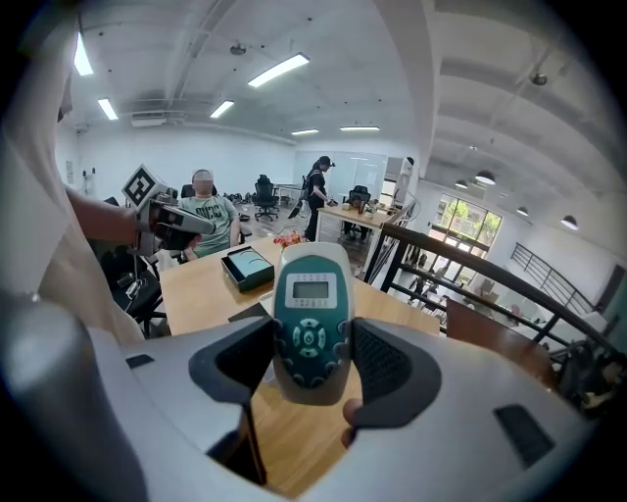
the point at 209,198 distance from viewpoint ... 1.11 metres
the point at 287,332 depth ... 0.09 metres
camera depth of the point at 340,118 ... 4.02 metres
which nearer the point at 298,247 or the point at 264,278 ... The point at 298,247
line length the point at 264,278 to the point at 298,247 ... 0.60 metres
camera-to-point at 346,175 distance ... 5.10 metres
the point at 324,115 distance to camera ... 4.05 metres
